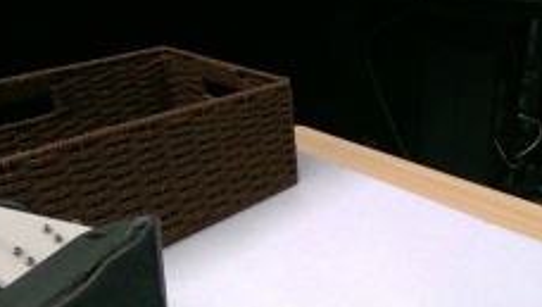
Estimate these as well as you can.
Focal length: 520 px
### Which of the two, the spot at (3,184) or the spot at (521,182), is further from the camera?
The spot at (521,182) sits farther back.

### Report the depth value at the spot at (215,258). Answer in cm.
47 centimeters.

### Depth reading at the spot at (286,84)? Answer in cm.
About 54 centimeters.

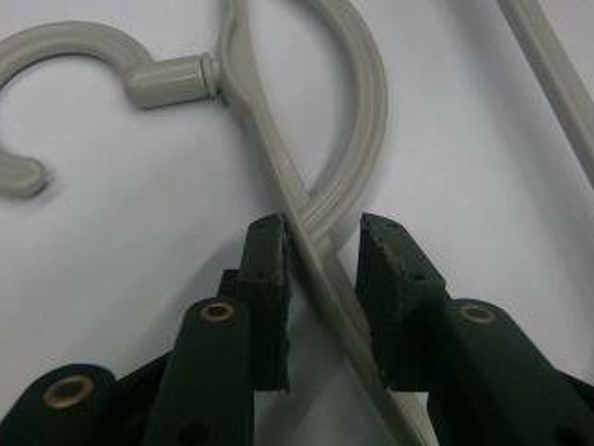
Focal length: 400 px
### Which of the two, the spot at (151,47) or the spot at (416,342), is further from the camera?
The spot at (151,47) sits farther back.

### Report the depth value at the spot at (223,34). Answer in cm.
12 centimeters.

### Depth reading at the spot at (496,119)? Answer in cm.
About 14 centimeters.

